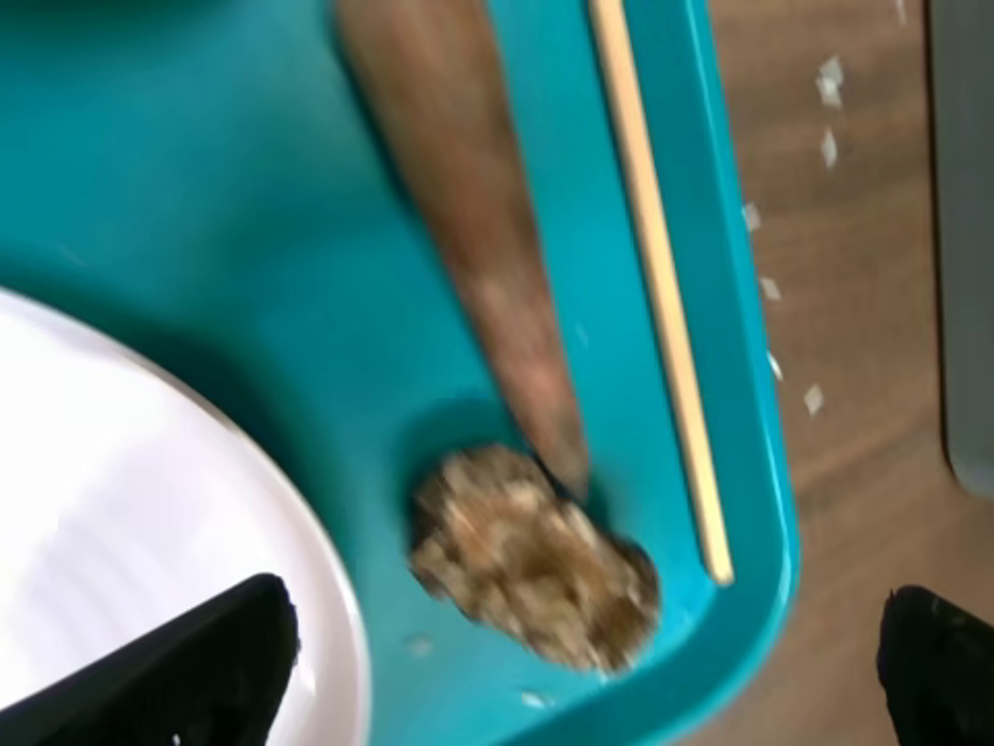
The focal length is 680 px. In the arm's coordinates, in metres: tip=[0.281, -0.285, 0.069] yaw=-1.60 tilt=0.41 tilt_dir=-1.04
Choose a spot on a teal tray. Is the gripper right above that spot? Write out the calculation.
Teal tray: pixel (162, 189)
Where the gripper would land: (492, 467)
Gap right in the image ≈ -0.059 m
Gap up in the image ≈ 0.058 m
Image right, in the arm's axes = (cos(yaw), sin(yaw)) = (cos(-1.60), sin(-1.60)) = (-0.029, -1.000)
Image up, in the arm's axes = (-sin(yaw), cos(yaw)) = (1.000, -0.029)
Move = gap right × image right + gap up × image up = -0.059 × (-0.029, -1.000) + 0.058 × (1.000, -0.029) = (0.060, 0.057) m
Target = tip + move = (0.281, -0.285) + (0.060, 0.057) = (0.341, -0.228) m
Distance to move = √(0.060² + 0.057²) = 0.083 m
Lined up (within 0.02 m)? 0.083 ≥ 0.02, so no
